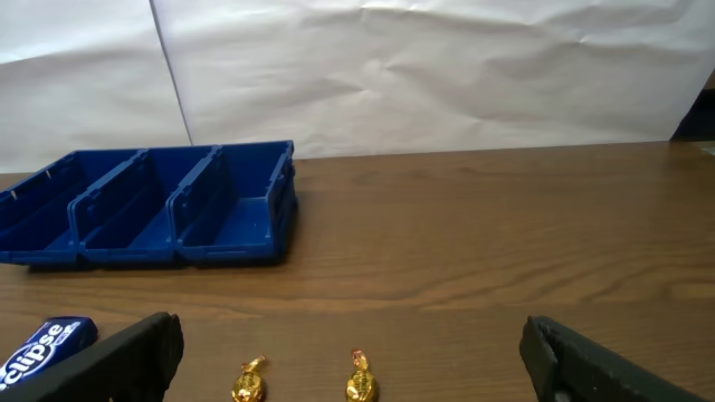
To bring the blue pack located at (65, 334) and the gripper together by moving only the blue pack, which way should it go in the camera view: right or left?
1: right
2: left

1

Left or right: which direction should I push the blue pack to widen its gap from the photo's centre line?
1: right
2: left

2

